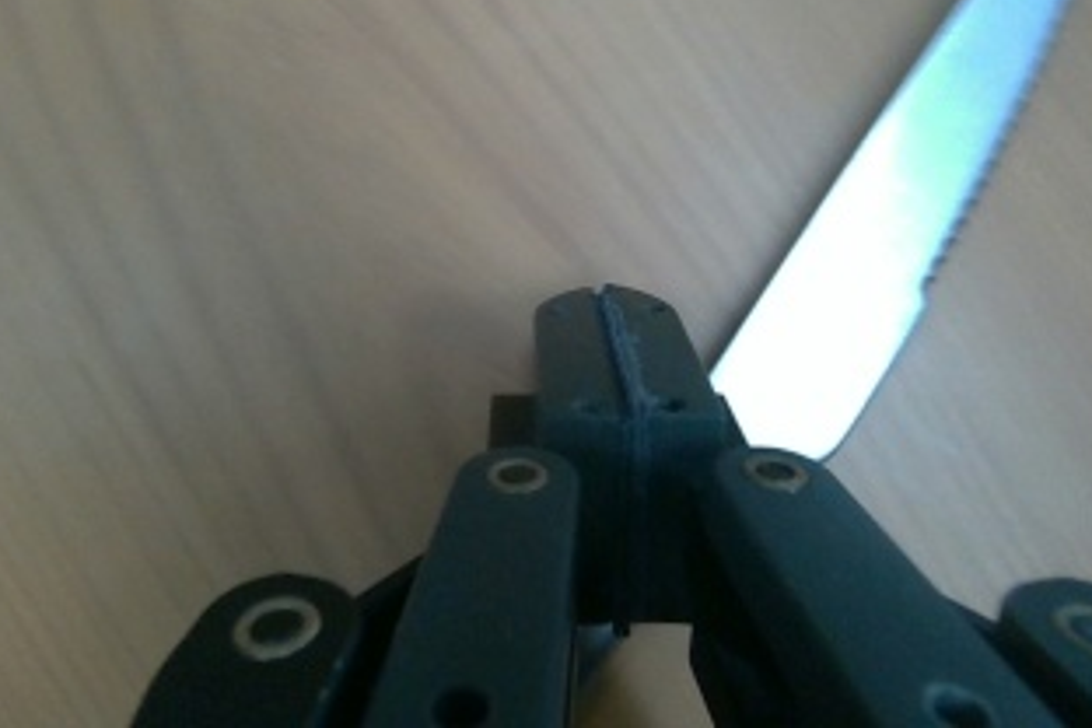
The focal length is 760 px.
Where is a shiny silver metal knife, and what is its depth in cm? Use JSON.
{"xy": [820, 337], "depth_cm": 11.1}
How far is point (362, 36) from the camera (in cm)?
11.8
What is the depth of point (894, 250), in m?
0.11
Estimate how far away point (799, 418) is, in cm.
11.0
